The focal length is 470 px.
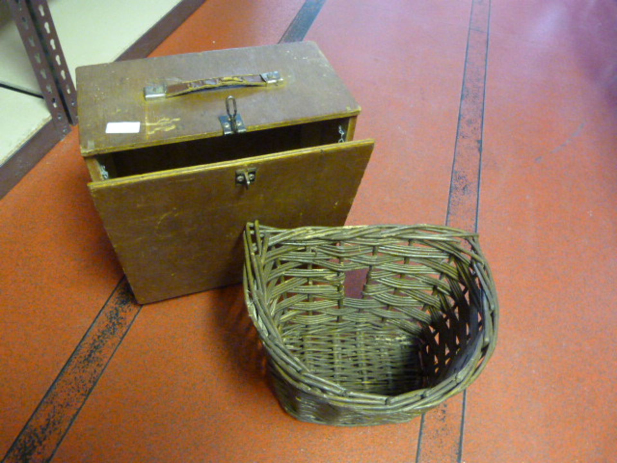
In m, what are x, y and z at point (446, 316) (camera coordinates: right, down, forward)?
(0.33, 0.21, 1.15)

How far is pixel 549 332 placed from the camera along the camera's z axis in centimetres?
135

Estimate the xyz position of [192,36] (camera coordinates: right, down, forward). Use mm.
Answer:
(-525, -887, 2154)

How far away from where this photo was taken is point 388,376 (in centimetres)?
113

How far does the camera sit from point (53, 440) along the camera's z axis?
103 centimetres

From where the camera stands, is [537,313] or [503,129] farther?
[503,129]

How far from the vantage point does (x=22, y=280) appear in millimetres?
1270

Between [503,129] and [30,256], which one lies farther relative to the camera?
[503,129]

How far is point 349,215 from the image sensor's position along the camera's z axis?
61.1 inches

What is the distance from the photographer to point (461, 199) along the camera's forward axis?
1.66 metres

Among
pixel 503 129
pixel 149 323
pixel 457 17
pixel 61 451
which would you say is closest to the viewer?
pixel 61 451

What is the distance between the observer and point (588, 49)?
8.41 ft

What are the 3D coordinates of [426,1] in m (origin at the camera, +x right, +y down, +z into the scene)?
(0.68, -1.33, 2.74)

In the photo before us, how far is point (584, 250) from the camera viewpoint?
1577 mm

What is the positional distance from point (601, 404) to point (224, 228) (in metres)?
1.07

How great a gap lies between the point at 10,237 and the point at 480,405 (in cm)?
136

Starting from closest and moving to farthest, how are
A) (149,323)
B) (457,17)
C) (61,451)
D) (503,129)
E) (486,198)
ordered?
(61,451), (149,323), (486,198), (503,129), (457,17)

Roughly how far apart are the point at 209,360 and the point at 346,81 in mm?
1380

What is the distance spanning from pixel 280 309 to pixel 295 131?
21.0 inches

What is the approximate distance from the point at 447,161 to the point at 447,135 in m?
0.16

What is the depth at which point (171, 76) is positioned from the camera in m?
1.12

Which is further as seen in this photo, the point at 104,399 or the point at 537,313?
the point at 537,313

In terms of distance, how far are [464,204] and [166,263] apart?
3.37 feet
